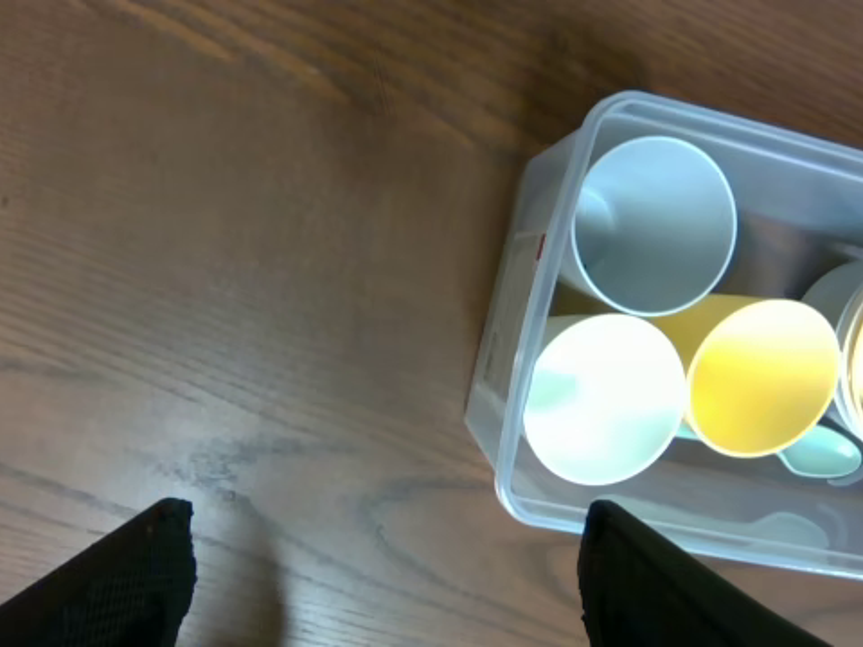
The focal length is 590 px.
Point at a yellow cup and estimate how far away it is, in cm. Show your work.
Position in the image: (759, 351)
Edges: (732, 296), (784, 446)
Size in pixels = sqrt((784 - 732)^2 + (446 - 296)^2) = 159 px
Real size ≈ 7.3 cm
Depth = focal length * real size / size in pixels = 590 * 7.3 / 159 = 27.1 cm
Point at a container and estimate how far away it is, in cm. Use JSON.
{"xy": [838, 205], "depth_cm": 30.0}
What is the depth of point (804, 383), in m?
0.269
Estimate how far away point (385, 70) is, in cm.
31.4
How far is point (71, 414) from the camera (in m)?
0.314
